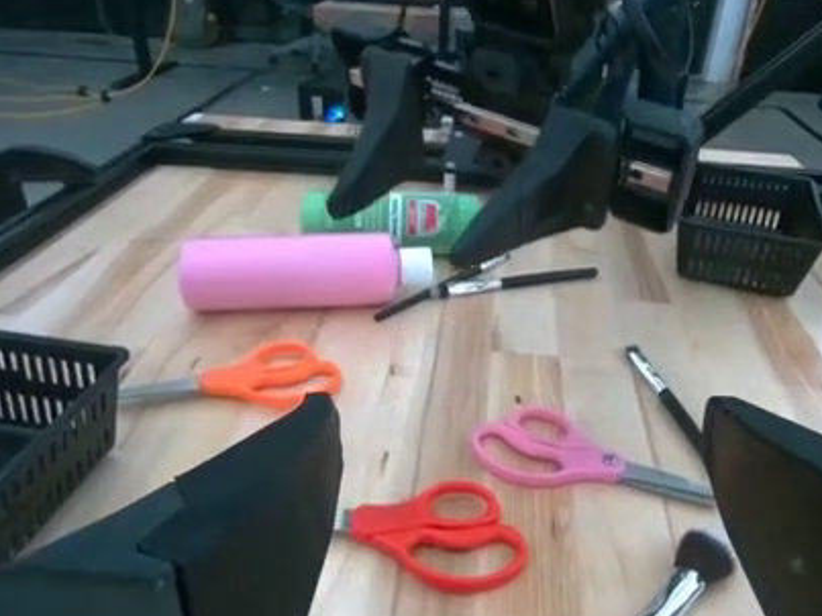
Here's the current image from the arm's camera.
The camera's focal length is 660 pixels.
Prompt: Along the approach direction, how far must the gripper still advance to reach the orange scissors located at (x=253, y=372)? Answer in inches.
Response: Around 9.8 inches to go.

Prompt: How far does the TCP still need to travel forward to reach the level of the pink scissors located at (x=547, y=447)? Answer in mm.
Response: 200 millimeters forward.

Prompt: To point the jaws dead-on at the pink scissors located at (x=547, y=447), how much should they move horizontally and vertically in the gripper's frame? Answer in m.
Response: Shift 0.026 meters right and 0.127 meters down.

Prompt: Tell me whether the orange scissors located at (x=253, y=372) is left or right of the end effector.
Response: From what I can see, left.

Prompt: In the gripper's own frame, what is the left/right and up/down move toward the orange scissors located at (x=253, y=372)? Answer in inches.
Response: Shift 5.5 inches left and 4.2 inches down.

